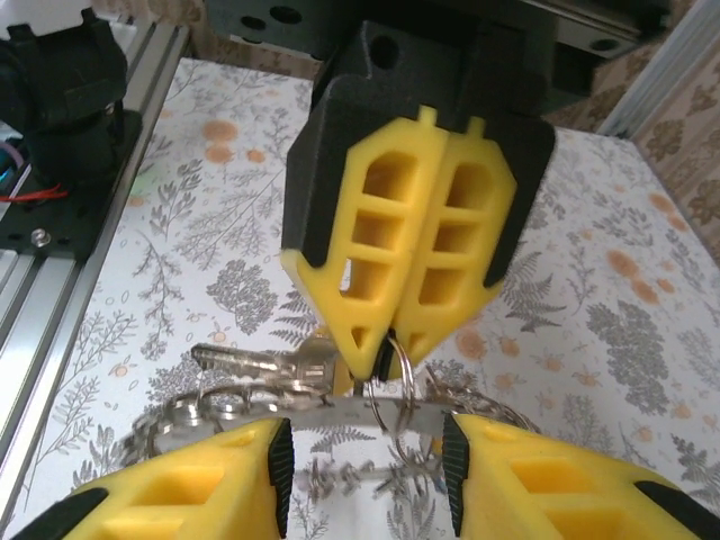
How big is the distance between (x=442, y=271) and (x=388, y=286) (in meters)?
0.017

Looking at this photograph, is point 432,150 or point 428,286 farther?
point 428,286

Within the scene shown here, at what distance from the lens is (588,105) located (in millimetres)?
758

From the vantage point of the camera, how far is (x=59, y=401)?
0.964 feet

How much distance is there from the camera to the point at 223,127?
50.2 cm

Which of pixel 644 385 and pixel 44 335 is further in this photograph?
pixel 644 385

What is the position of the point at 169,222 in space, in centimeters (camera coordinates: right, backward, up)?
(-17.9, -40.5, 4.4)

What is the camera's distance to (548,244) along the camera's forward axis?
511mm

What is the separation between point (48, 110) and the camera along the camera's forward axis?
30.8 centimetres

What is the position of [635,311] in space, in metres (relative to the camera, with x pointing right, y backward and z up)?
(0.298, -0.478, -0.045)

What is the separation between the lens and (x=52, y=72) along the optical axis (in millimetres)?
299

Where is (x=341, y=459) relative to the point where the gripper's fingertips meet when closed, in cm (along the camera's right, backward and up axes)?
(-1.7, -22.0, -10.0)

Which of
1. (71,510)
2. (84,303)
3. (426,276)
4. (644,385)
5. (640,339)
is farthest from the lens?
(640,339)

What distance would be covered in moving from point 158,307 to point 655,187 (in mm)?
689

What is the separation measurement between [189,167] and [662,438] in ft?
1.701

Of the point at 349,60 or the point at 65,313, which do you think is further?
the point at 65,313

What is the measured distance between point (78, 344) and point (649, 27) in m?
0.369

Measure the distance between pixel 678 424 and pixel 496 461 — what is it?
1.448ft

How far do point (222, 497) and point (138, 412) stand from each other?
0.929ft

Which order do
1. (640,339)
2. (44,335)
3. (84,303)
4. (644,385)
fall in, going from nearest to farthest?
(44,335) → (84,303) → (644,385) → (640,339)

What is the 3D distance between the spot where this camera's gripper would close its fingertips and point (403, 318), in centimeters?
2.8

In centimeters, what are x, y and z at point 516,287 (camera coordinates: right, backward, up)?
(16.0, -45.7, -1.8)

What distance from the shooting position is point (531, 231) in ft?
1.701

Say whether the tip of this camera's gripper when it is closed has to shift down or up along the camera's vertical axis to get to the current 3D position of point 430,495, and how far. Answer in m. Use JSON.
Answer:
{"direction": "down", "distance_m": 0.126}

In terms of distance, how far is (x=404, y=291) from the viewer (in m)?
0.102

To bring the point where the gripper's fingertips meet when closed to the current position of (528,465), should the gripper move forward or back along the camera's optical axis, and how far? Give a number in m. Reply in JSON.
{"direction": "back", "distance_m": 0.023}

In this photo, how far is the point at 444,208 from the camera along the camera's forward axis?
3.77 inches
